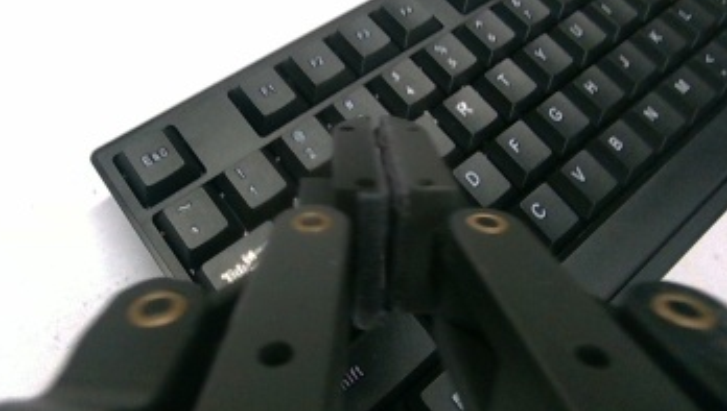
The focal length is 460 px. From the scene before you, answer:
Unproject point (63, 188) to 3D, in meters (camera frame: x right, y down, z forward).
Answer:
(-0.093, -0.005, 0.135)

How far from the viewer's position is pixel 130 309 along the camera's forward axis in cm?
6.1

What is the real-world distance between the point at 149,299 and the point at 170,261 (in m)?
0.055

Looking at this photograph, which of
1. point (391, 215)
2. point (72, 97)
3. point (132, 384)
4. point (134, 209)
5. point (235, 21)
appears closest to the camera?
point (132, 384)

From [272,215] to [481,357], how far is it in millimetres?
71

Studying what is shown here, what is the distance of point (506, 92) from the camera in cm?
14.5

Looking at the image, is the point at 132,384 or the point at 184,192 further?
the point at 184,192

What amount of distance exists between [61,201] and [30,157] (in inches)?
0.77

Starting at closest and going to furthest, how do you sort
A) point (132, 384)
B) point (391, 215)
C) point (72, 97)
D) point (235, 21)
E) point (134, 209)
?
point (132, 384) < point (391, 215) < point (134, 209) < point (72, 97) < point (235, 21)

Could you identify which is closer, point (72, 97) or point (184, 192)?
point (184, 192)

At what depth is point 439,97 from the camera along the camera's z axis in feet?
0.475

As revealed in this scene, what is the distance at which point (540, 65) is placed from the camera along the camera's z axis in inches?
5.96

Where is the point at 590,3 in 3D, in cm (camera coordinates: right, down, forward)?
(8.5, -7.6, 17.1)

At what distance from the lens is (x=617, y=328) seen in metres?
0.057

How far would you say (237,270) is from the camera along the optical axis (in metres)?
0.113

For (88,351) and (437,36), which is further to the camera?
(437,36)

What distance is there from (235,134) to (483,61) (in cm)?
8.6

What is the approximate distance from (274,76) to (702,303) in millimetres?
116

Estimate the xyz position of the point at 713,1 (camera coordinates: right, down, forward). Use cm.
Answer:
(13.2, -7.8, 17.5)

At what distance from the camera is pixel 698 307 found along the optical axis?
0.063 m

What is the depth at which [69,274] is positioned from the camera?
0.414 feet

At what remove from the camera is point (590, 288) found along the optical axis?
0.417ft

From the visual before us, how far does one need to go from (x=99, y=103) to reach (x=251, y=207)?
0.074 metres
